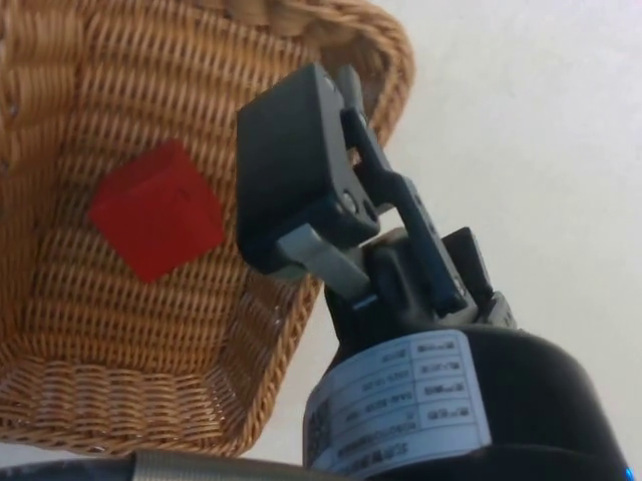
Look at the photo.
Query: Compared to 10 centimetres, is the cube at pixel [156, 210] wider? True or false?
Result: False
